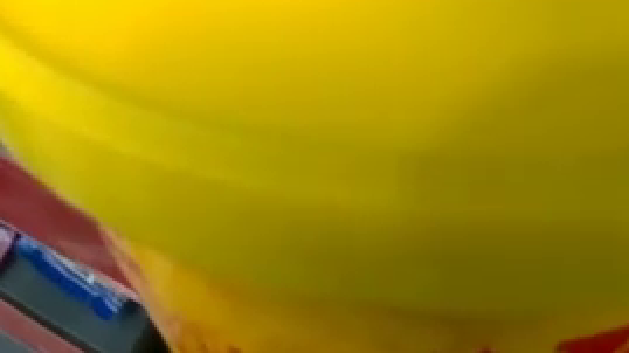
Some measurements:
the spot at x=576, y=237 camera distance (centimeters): 3.9
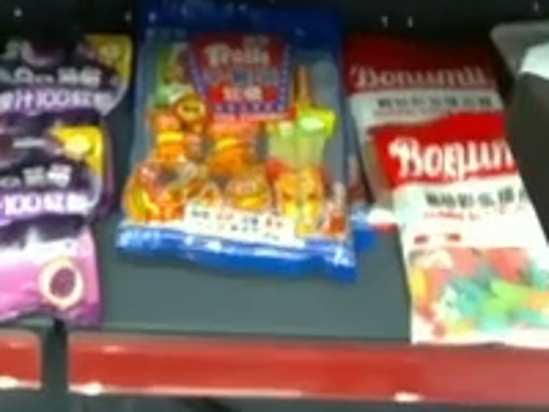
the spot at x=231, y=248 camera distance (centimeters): 60.3
